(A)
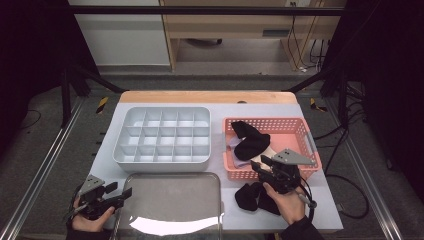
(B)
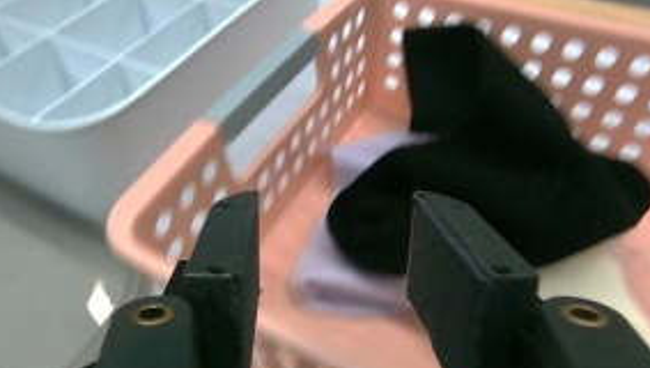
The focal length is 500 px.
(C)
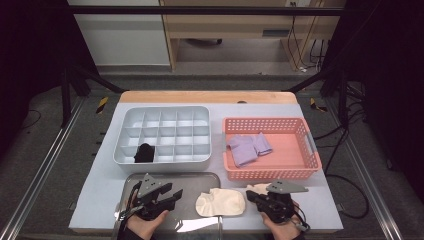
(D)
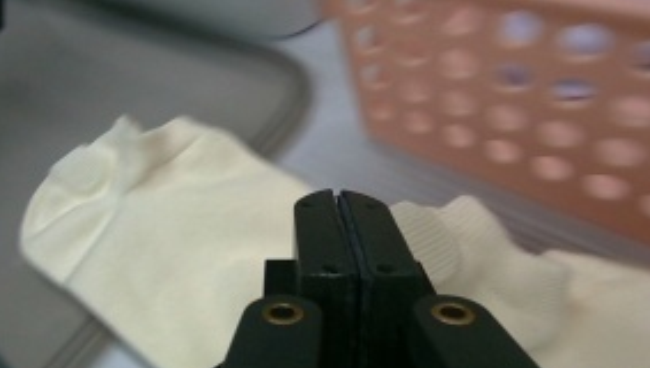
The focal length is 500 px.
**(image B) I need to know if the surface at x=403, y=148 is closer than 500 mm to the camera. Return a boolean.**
True

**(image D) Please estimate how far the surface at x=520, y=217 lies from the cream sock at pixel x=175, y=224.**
120 mm.

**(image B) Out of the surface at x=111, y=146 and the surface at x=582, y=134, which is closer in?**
The surface at x=111, y=146.

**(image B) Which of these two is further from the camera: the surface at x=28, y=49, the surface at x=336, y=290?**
The surface at x=28, y=49.

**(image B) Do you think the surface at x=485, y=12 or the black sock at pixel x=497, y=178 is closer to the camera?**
The black sock at pixel x=497, y=178.

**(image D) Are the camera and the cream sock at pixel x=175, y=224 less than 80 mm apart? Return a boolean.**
False

